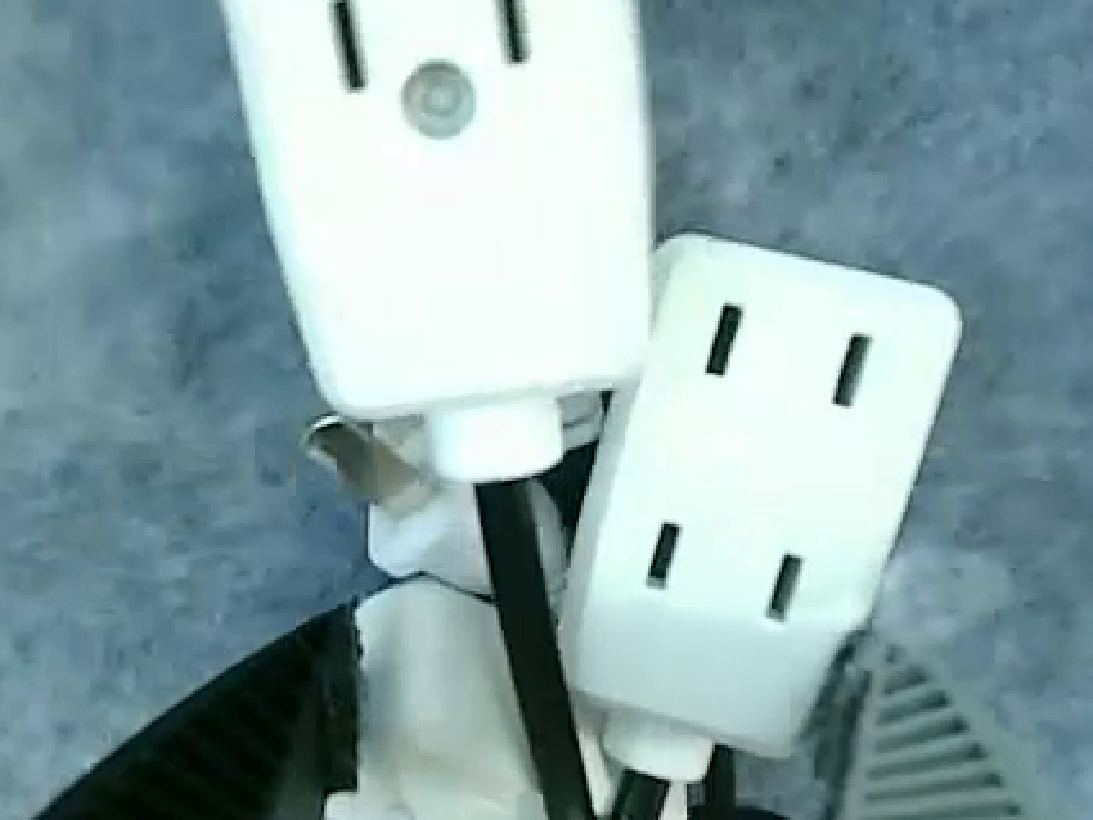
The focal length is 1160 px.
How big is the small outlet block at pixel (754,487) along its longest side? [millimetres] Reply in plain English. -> Measured along its longest side, the small outlet block at pixel (754,487) is about 50 mm.
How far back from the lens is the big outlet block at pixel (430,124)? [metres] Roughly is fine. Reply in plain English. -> The big outlet block at pixel (430,124) lies at roughly 0.09 m from the camera.
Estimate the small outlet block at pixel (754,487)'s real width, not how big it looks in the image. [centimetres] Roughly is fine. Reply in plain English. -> The width across the small outlet block at pixel (754,487) works out to 3 cm.
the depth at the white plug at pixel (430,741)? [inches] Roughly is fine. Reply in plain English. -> Looking through the camera, the white plug at pixel (430,741) is about 5 in away.
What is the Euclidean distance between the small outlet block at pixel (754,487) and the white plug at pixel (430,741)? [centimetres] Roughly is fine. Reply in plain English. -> Between the small outlet block at pixel (754,487) and the white plug at pixel (430,741), the distance is 4 cm.
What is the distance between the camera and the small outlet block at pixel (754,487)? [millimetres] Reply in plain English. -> In this image, the depth of the small outlet block at pixel (754,487) is roughly 117 mm.
